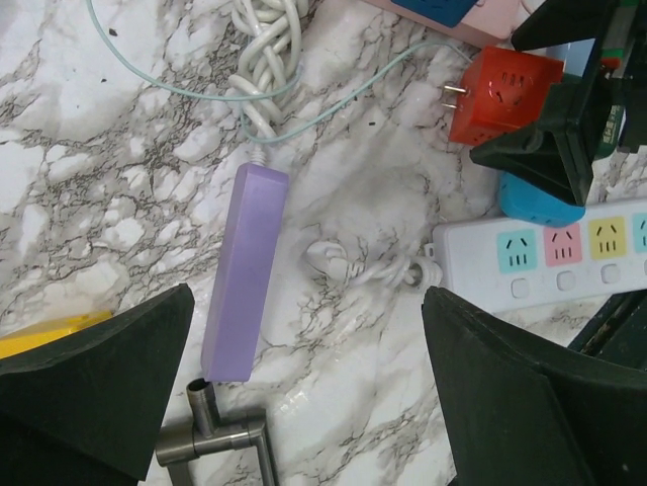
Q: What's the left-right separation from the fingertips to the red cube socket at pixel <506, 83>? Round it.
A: Right: 14 centimeters
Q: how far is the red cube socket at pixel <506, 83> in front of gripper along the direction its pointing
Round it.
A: 19 centimeters
